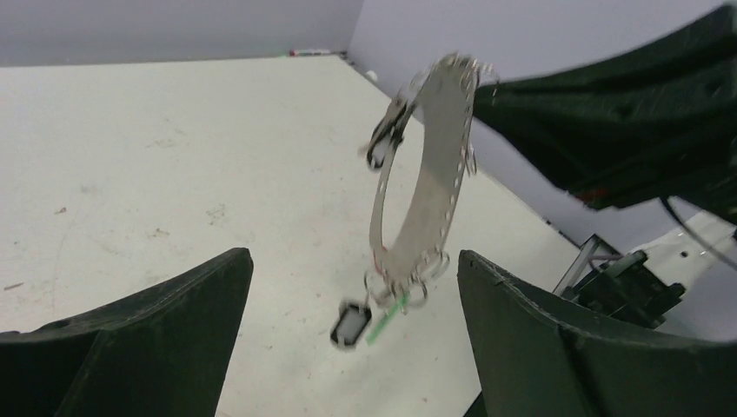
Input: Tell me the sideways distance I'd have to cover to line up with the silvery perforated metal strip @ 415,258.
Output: right by 0.03 m
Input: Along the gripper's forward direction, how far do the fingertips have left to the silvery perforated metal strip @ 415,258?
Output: 0.04 m
